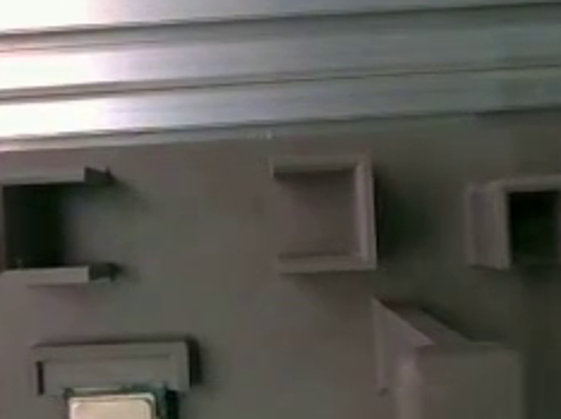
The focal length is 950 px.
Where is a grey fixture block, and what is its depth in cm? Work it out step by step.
Pixel: (459, 391)
Endpoints: (393, 397), (527, 384)
Size in pixels = sqrt((527 - 393)^2 + (397 - 384)^2) = 135 px
Actual size ≈ 2.9 cm
Distance from the camera = focal length * actual size / size in pixels = 950 * 2.9 / 135 = 20.4 cm
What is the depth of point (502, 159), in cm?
34.9
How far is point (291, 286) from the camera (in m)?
0.347
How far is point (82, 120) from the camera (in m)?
0.358
